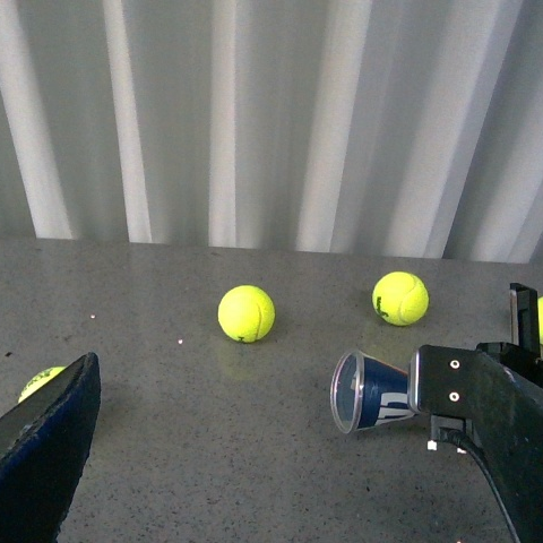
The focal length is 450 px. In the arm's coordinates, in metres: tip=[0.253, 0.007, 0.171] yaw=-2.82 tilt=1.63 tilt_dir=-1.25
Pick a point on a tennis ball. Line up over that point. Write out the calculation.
Tennis ball: at (246, 311)
Where the gripper would land: below the picture
Error right in the picture: about 0.007 m
Error up in the picture: about 0.369 m
Picture right, in the arm's axes = (cos(yaw), sin(yaw)) = (cos(-2.82), sin(-2.82)) = (-0.949, -0.316)
Picture up, in the arm's axes = (-sin(yaw), cos(yaw)) = (0.316, -0.949)
Move = error right * picture right + error up * picture up = 0.007 * (-0.949, -0.316) + 0.369 * (0.316, -0.949) = (0.110, -0.352) m
New position = tip + move = (0.253, 0.007) + (0.110, -0.352) = (0.363, -0.345) m
Length of the move = sqrt(0.110^2 + (-0.352)^2) = 0.369 m
Lined up to begin with (within 0.02 m)? 0.369 >= 0.02, so no
